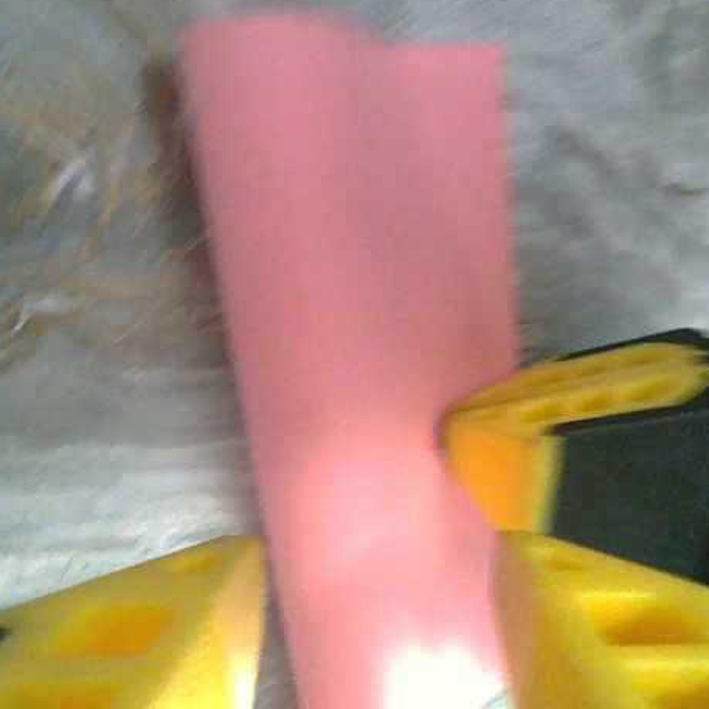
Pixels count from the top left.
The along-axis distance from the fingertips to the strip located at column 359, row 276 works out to 6 cm.
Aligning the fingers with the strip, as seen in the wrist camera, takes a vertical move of 2 cm up.
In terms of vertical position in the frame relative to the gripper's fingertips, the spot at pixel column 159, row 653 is further down.
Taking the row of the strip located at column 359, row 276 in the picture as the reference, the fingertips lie below it.
